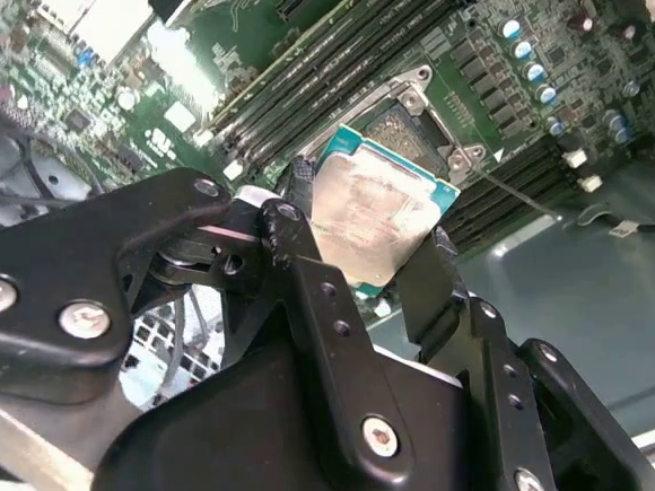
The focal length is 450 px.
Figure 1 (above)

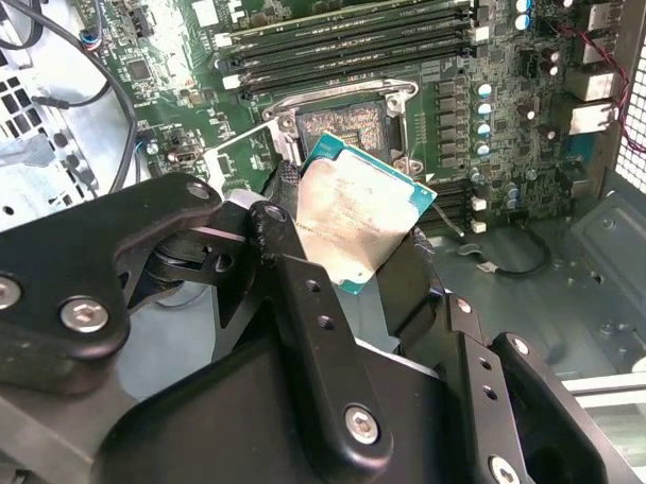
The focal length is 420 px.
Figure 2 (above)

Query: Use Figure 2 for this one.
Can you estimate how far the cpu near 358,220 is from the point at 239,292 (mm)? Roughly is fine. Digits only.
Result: 54
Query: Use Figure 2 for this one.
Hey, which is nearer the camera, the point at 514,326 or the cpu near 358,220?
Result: cpu near 358,220
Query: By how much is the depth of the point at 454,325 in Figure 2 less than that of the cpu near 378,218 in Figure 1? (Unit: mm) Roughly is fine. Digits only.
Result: 36
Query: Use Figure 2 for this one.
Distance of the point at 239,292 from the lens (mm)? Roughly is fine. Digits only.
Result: 108
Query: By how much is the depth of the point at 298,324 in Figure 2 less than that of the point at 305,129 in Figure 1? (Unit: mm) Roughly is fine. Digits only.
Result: 171
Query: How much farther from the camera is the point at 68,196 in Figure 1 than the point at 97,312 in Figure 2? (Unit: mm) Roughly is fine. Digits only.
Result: 228
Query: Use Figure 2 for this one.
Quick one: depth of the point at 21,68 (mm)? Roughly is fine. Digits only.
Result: 276
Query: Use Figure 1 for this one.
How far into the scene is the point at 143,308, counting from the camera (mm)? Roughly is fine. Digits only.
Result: 95
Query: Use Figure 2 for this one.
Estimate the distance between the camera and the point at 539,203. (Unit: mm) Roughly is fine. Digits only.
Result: 319
